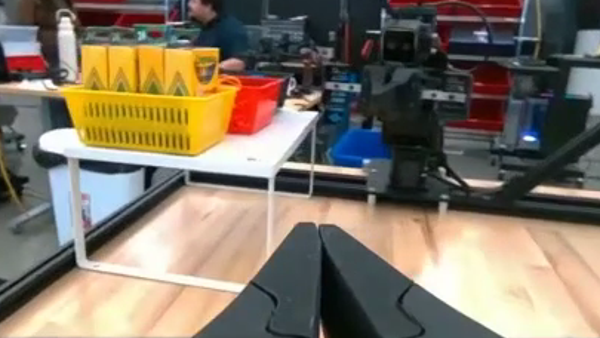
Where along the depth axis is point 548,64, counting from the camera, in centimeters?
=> Approximately 373.9 cm.
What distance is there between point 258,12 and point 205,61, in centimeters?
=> 390.0 cm
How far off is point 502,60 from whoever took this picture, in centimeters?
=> I'd say 374.7 cm.
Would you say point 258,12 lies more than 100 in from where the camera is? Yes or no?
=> yes
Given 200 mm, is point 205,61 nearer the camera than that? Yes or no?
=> no
